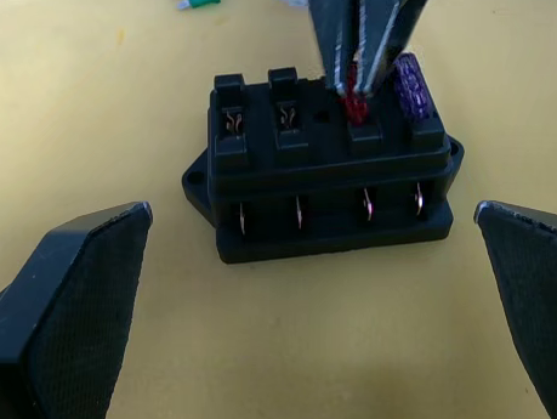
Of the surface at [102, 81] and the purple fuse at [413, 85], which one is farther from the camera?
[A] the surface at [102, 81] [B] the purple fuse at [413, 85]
A

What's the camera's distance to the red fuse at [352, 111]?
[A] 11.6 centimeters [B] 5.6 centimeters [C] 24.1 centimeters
A

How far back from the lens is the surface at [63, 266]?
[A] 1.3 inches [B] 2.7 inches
B

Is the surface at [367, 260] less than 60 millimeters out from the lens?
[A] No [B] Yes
A

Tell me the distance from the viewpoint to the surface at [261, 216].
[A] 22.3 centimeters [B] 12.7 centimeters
B

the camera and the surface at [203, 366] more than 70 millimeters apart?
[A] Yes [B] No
A

